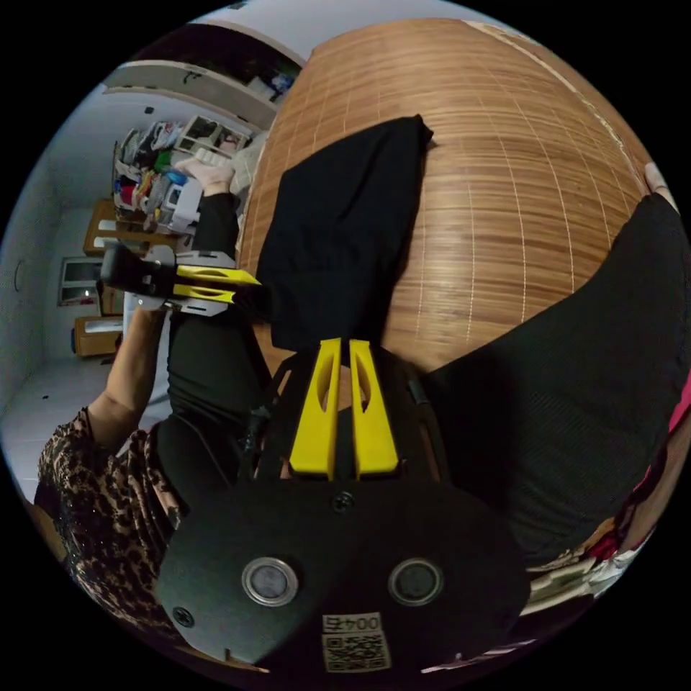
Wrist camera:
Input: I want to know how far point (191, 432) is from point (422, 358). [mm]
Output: 371mm
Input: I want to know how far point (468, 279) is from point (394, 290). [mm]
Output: 100mm
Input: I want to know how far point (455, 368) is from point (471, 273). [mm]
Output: 120mm
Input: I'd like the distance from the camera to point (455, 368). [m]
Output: 0.219m
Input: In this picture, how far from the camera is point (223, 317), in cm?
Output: 38.9cm
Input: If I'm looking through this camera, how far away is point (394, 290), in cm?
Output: 26.6cm
